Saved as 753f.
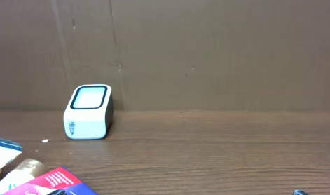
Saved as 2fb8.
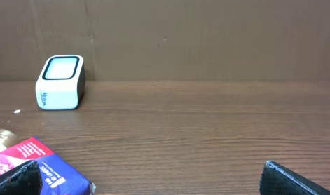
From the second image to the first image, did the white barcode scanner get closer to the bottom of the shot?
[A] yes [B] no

A

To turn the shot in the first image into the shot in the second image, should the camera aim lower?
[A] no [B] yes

B

